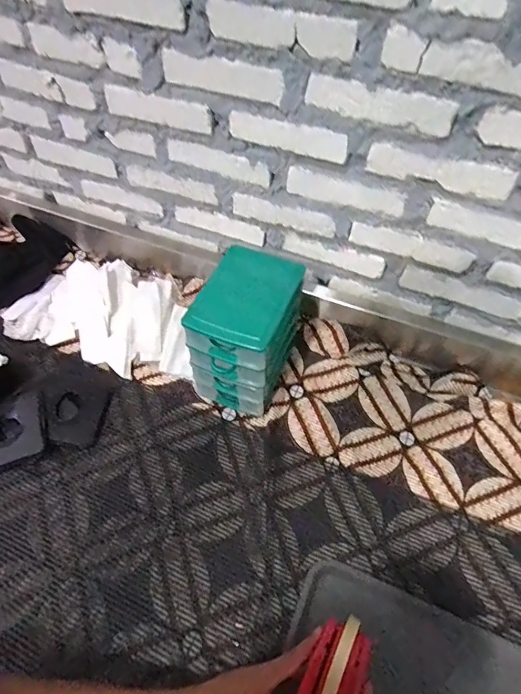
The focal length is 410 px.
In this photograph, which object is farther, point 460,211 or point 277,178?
point 277,178

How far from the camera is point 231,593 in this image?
56.5 centimetres

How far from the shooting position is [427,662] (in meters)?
0.505

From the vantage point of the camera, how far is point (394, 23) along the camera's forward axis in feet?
1.557

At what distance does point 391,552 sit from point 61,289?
81.5 cm

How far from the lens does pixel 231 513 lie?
0.630 metres

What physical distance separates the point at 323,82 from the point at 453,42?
15.8 centimetres

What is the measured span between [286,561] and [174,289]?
0.570 m

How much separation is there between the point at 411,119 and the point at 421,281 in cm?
27.4

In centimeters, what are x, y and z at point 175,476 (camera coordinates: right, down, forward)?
(-13.9, 21.2, 66.1)

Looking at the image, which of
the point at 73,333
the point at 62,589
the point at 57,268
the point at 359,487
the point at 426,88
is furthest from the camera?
the point at 57,268

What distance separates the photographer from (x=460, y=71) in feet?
1.570

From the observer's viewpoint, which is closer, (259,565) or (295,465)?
(259,565)

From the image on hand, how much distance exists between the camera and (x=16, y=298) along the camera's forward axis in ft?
2.974

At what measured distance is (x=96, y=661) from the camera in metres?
0.512

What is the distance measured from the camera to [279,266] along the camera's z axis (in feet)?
2.195

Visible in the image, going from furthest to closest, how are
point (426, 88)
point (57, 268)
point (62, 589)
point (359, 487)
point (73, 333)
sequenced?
point (57, 268), point (73, 333), point (359, 487), point (62, 589), point (426, 88)

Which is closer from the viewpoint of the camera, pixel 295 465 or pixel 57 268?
pixel 295 465

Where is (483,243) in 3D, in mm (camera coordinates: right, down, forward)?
(335, -155, 618)

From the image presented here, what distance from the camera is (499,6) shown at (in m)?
0.423

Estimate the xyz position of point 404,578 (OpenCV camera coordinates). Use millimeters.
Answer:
(208, 336, 584)

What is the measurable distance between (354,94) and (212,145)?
0.800 ft

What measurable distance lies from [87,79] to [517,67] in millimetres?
606
